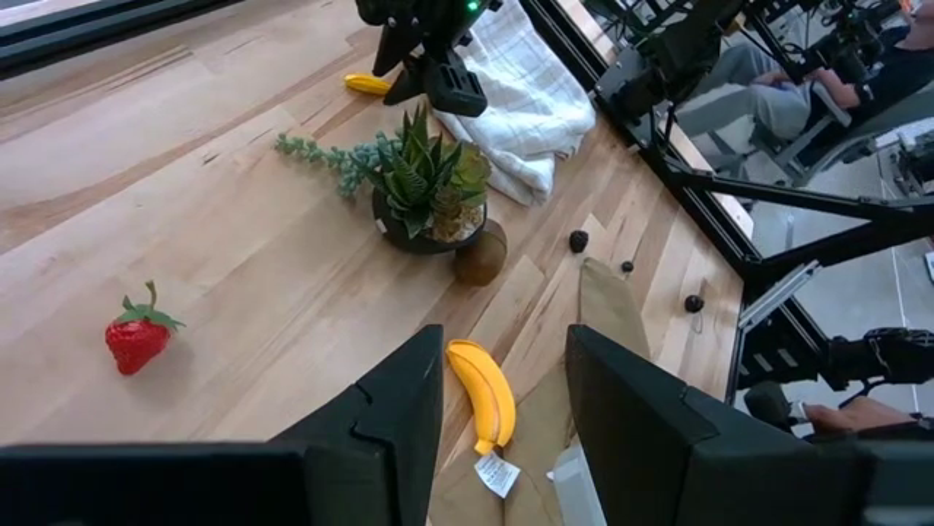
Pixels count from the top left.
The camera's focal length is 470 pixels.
the banana at (475, 367) distance (gripper tips) (centimeters) = 30.3
forward reach from the jaw tips to the small red toy strawberry at (137, 333) (centimeters) = 15.0
left/right shift for the small red toy strawberry at (137, 333) (centimeters) = left: 20.8
